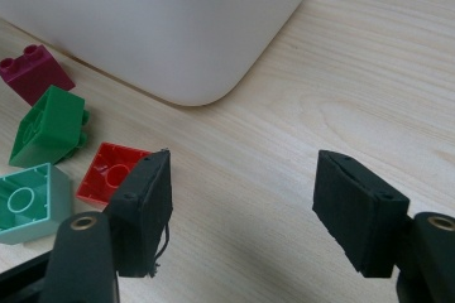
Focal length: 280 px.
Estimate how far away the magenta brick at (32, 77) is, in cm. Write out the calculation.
Real span: about 3.1 cm
Endpoints: (15, 91), (55, 60)
Apparent span = sqrt((55 - 15)^2 + (91 - 60)^2) = 51 px
Depth = focal length * real span / apparent span = 280 * 3.1 / 51 = 17.0 cm
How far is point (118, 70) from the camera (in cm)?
17.5
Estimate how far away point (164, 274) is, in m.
0.135
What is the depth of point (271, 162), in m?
0.160
